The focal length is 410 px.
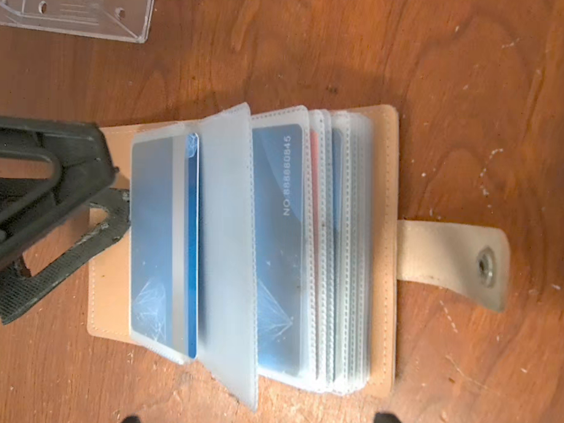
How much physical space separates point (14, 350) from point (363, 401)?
226 millimetres

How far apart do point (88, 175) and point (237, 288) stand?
0.07 metres

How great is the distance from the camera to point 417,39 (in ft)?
0.52

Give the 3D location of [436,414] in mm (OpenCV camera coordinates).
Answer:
(58, 72, 161)

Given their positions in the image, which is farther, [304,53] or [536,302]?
[304,53]

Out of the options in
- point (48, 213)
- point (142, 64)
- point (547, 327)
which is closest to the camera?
point (48, 213)

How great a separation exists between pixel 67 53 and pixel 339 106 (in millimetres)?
165

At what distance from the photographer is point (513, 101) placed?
0.15 meters

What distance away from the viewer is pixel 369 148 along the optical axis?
6.09 inches

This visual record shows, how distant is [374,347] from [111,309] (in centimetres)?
14.0

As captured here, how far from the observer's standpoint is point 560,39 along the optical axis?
14.1 centimetres

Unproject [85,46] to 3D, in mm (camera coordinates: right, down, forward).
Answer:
(-110, -86, 223)

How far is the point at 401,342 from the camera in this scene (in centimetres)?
16.5

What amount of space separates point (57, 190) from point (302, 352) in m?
0.10

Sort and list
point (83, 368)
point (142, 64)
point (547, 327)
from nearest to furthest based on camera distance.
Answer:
point (547, 327)
point (142, 64)
point (83, 368)

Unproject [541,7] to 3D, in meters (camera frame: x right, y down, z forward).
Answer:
(0.087, -0.064, 0.143)

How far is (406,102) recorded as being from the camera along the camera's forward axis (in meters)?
0.16

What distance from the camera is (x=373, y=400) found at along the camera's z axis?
170 mm

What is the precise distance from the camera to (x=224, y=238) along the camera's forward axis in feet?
0.52

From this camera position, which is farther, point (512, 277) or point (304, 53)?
point (304, 53)

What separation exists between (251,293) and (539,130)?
0.11 meters

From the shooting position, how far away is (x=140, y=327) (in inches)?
7.46

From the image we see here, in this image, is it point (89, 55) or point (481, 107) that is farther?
point (89, 55)
